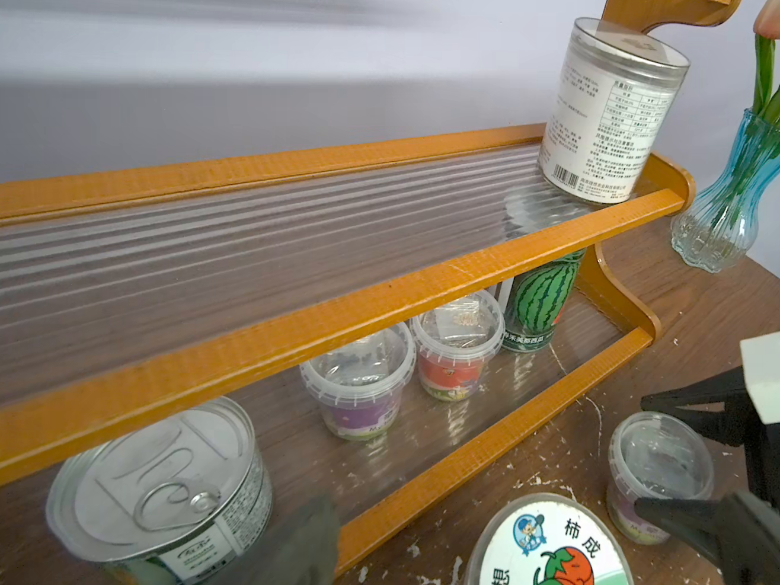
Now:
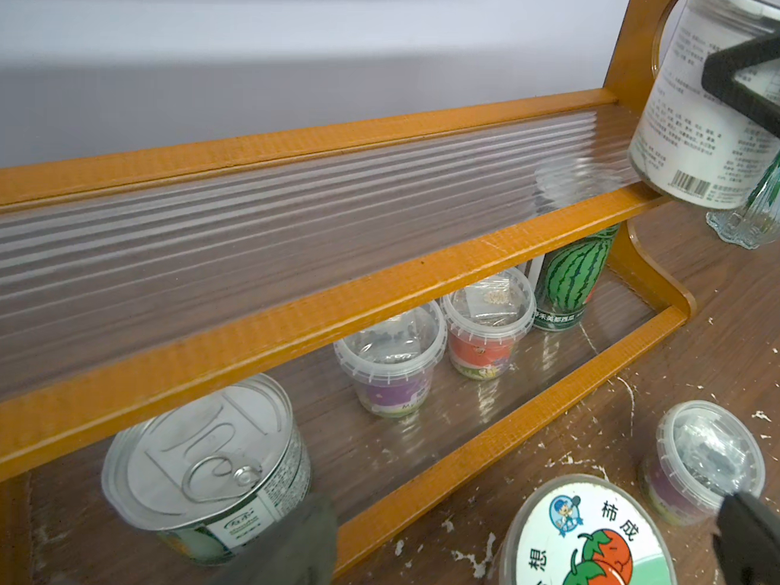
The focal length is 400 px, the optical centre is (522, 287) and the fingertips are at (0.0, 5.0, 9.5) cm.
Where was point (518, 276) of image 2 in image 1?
[487, 298]
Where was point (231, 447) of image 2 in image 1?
[188, 473]
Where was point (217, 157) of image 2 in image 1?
[186, 180]
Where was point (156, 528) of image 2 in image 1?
[104, 560]
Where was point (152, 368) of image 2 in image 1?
[109, 391]
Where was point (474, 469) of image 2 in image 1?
[441, 492]
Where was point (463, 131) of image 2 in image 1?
[435, 158]
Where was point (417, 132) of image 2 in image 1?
[389, 158]
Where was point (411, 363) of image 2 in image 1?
[379, 384]
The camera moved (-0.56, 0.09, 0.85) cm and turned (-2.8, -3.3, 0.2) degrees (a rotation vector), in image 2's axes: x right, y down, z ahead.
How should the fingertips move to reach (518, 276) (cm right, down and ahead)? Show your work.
Match in image 1: (487, 298)
Lens distortion: small
With the camera's turn undone = (487, 298) rotated by (2.8, 3.3, -0.2) degrees = (510, 279)
Shift in x = 510 - 518 = -8 px, too small to triangulate
Depth by eye ≈ 30.4 cm
Right of the camera = (x - centre x) · depth / focal length = (518 - 522) · 30.4 / 400 = -0.3 cm
Down from the camera = (y - centre y) · depth / focal length = (276 - 287) · 30.4 / 400 = -0.8 cm
Offset = (right, down, depth) - fingertips = (-0.3, -0.8, 30.4) - (0.0, 5.0, 9.5) = (-0.3, -5.8, 20.9) cm
Is that point where the fingertips would close? no
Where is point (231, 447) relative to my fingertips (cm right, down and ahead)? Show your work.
Match in image 1: (188, 473)
Lens distortion: small
With the camera's turn undone = (188, 473) rotated by (2.8, 3.3, -0.2) degrees = (232, 443)
Shift in y = 443 - 447 = -4 px, too small to triangulate
Depth by eye ≈ 19.6 cm
Right of the camera ≈ -14.3 cm
Down from the camera ≈ 7.3 cm
Offset = (right, down, depth) - fingertips = (-14.3, 7.3, 19.6) - (0.0, 5.0, 9.5) = (-14.3, 2.3, 10.1) cm
Is that point where the fingertips would close? no
